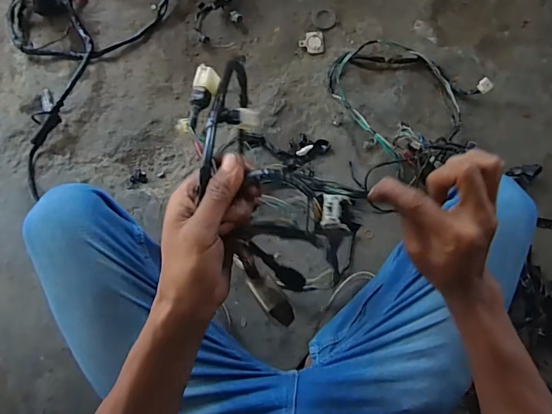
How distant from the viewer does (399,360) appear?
1.705 ft

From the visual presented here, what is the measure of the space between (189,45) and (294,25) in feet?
0.790

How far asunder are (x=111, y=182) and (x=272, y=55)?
44.3cm

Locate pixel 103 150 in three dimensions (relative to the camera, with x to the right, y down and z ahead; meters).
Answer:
(-0.364, -0.120, 0.898)

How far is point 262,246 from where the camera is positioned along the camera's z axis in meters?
0.822

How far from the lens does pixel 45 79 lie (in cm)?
92.6

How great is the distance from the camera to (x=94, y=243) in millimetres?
489

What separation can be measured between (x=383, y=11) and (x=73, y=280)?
0.827 metres

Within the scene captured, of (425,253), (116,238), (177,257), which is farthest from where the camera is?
(116,238)

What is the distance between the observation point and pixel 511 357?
39.5 cm

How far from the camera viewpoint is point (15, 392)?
2.671 ft

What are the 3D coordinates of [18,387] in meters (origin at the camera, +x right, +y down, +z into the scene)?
(-0.487, 0.341, 0.818)

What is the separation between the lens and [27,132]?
91.3 cm

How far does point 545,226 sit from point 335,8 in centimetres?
64.9

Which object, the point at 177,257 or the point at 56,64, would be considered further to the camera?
the point at 56,64

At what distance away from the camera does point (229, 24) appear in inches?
36.98

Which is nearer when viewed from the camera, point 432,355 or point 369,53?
point 432,355

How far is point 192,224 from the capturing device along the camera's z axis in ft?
1.051

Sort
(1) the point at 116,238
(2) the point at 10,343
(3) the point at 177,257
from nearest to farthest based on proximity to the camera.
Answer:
(3) the point at 177,257 → (1) the point at 116,238 → (2) the point at 10,343

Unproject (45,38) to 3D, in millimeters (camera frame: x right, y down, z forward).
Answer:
(-519, -381, 958)

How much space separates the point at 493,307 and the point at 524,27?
31.41 inches

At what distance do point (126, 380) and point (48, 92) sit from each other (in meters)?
0.772
